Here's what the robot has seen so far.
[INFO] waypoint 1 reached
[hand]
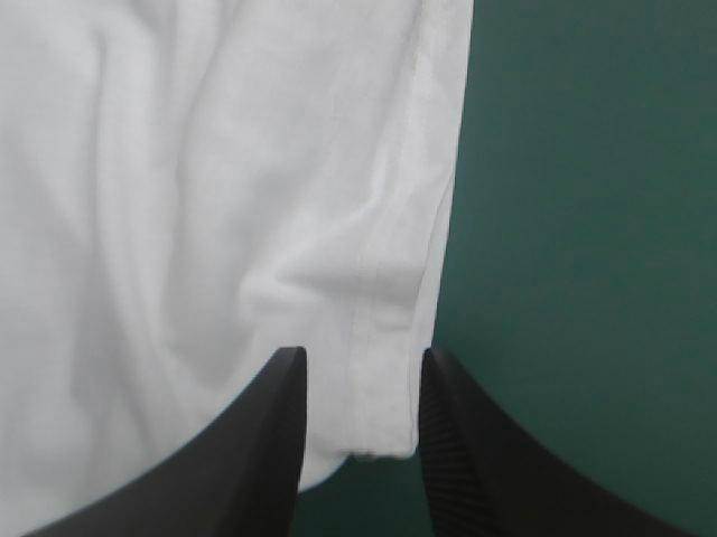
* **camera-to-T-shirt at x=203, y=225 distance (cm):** 20.1
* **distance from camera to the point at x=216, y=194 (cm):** 20.0
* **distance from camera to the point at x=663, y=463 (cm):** 20.0
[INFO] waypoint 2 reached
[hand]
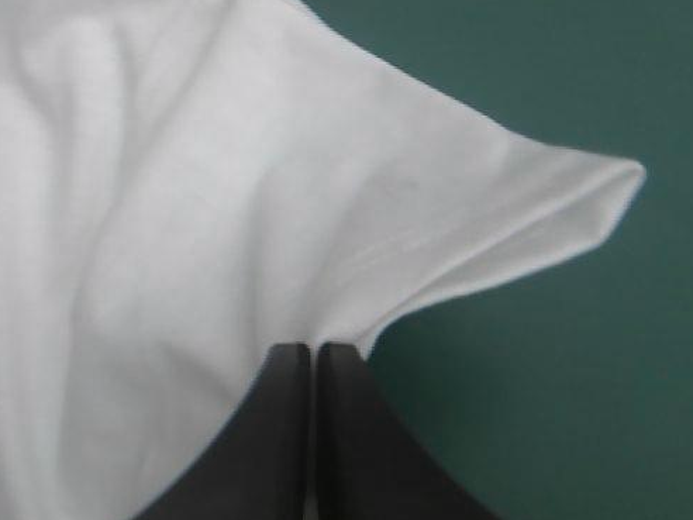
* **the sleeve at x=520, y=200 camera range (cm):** 20.7
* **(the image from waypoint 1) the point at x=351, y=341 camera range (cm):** 20.5
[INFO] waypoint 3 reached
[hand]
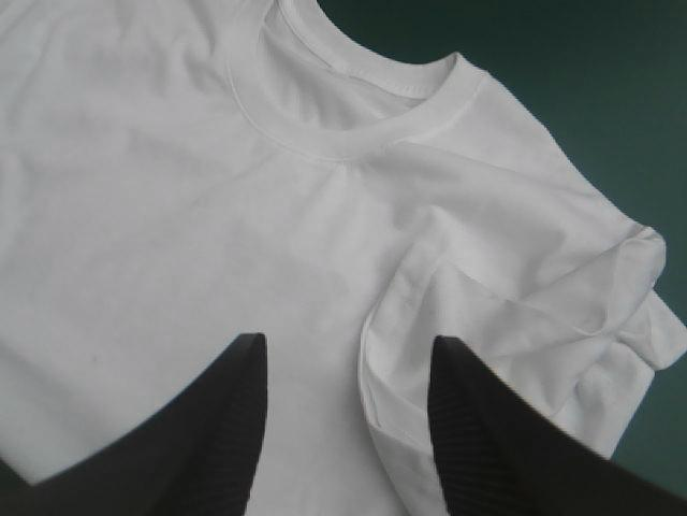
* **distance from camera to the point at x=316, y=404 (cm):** 29.0
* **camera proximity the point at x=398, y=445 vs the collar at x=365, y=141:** point at x=398, y=445
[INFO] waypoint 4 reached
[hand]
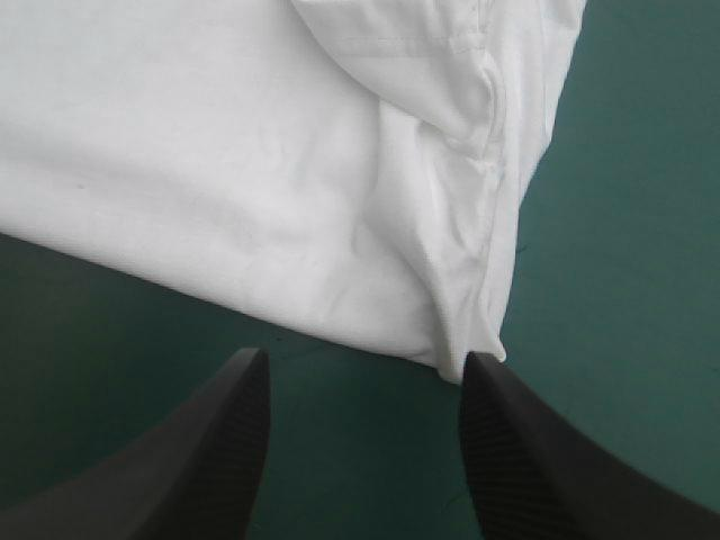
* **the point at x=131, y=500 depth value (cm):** 6.6
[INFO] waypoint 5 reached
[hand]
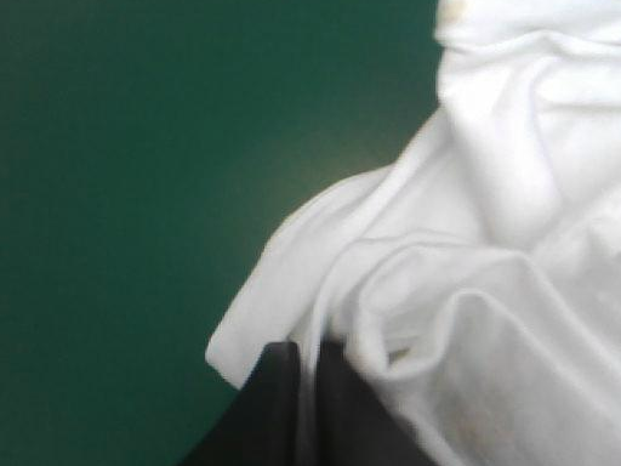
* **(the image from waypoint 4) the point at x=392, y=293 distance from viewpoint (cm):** 22.2
